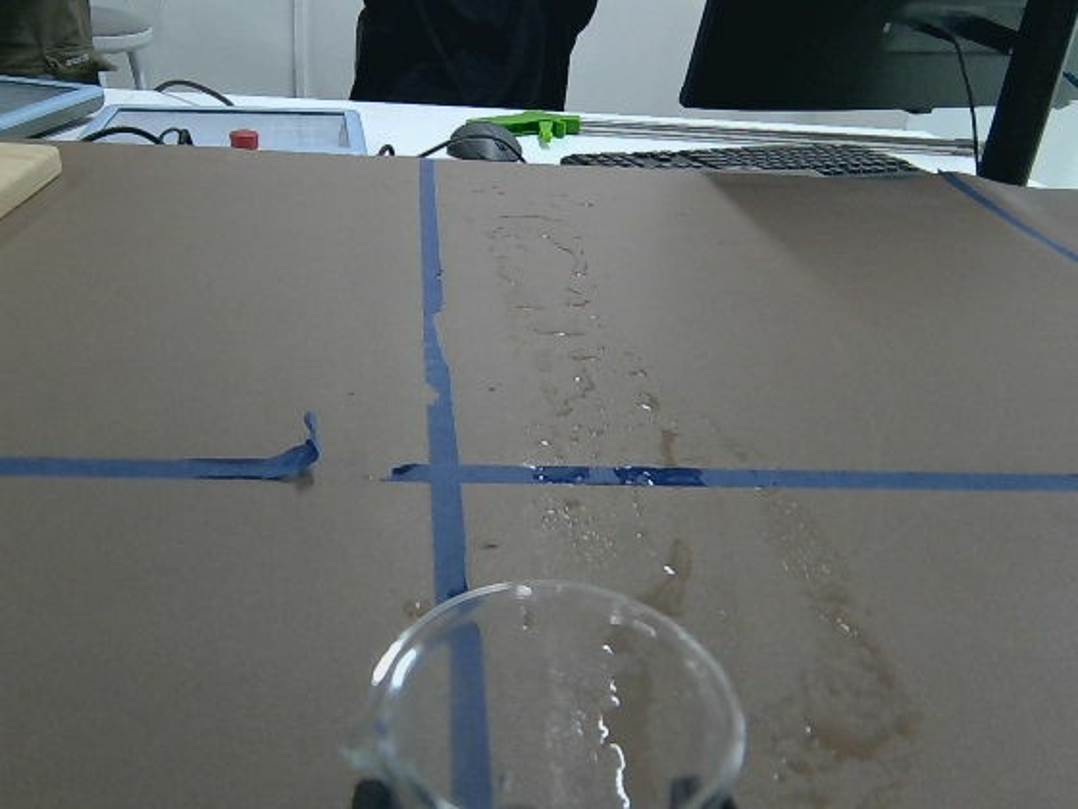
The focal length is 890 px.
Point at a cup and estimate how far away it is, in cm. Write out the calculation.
Location: (536, 694)
Edges: (372, 694), (734, 694)
Span in the image = 734 - 372 = 362 px
Actual span ≈ 8.9 cm
Distance = focal length * actual span / span in the image = 890 * 8.9 / 362 = 21.9 cm
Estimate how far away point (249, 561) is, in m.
0.25
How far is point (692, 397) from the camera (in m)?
0.36
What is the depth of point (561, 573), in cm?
25.8
